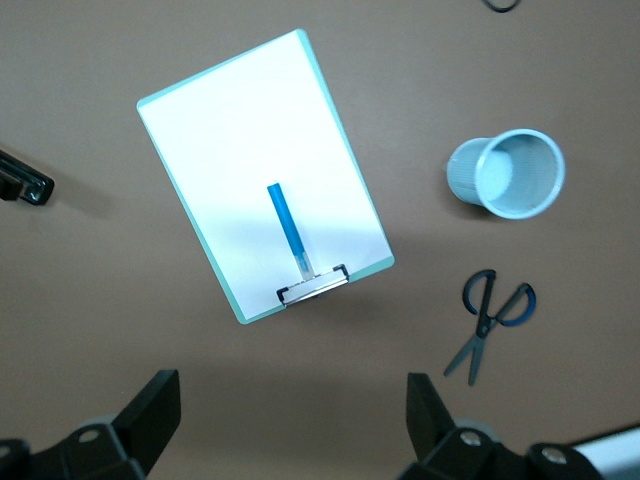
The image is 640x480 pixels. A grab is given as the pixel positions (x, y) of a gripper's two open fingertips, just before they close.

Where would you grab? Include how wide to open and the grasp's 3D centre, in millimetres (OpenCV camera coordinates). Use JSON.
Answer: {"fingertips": [[274, 232], [304, 221]], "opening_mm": 40, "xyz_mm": [-42, -19, 491]}

